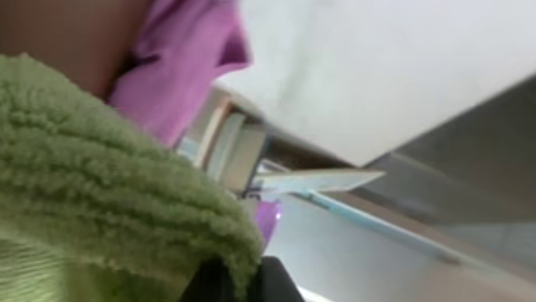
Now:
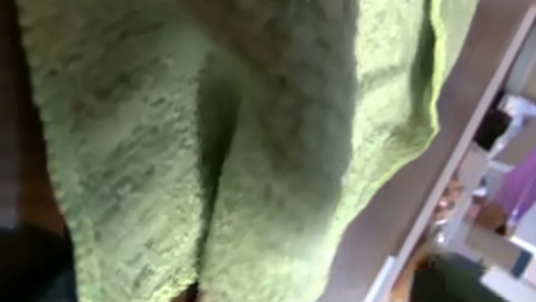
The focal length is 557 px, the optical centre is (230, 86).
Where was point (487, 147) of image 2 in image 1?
hidden
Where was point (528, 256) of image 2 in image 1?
out of view
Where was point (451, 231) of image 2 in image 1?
out of view
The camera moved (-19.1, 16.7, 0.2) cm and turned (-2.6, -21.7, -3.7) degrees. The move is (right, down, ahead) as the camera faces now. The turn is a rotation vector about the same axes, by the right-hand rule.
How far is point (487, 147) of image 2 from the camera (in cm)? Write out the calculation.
Same point in image 1: hidden, so can't triangulate
Depth by eye ≈ 121.0 cm
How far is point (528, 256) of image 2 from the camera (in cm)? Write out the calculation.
Same point in image 1: out of view, so can't triangulate
Depth by eye ≈ 149.0 cm
